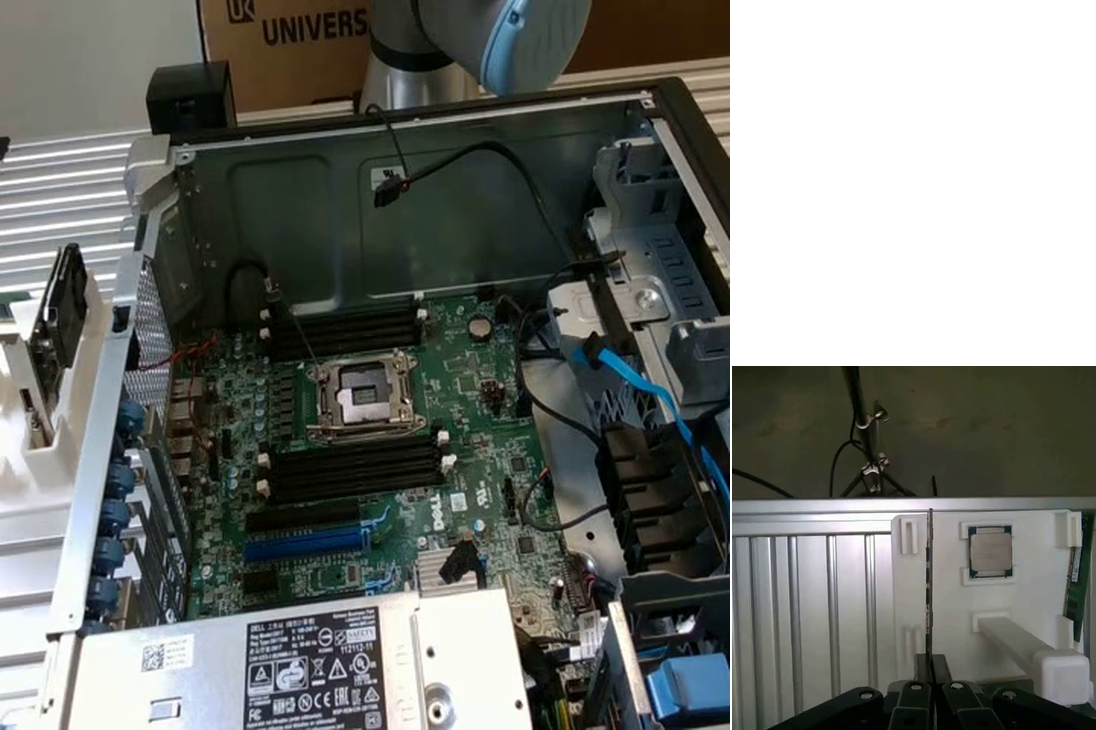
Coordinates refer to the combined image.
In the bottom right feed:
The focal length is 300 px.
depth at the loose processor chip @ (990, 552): 11.7 inches
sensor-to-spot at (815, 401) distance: 44.7 inches
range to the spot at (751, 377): 43.8 inches
